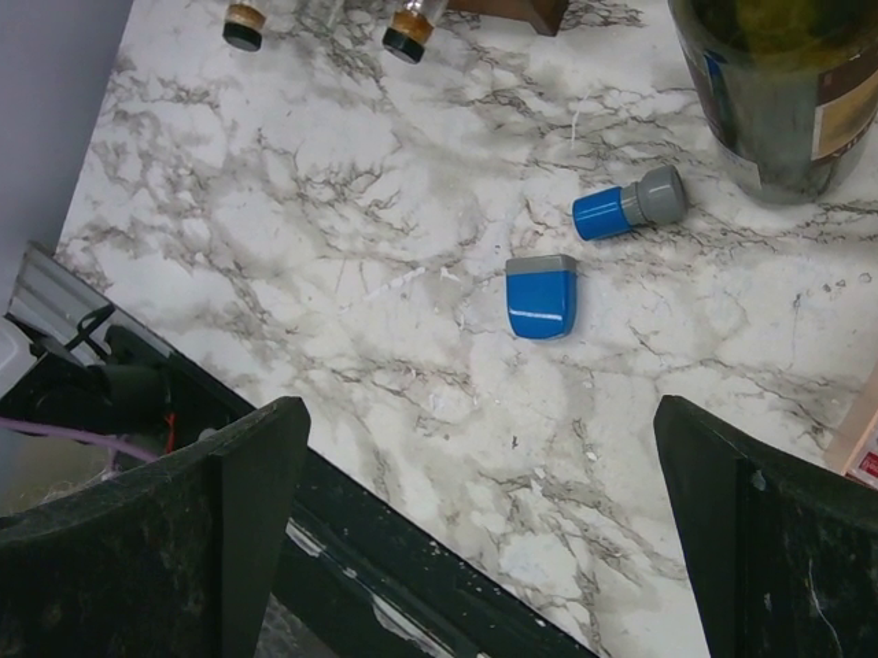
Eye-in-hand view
nearer to end effector the small blue plastic cap at pixel (600,218) vs the wine bottle at pixel (789,58) - The wine bottle.
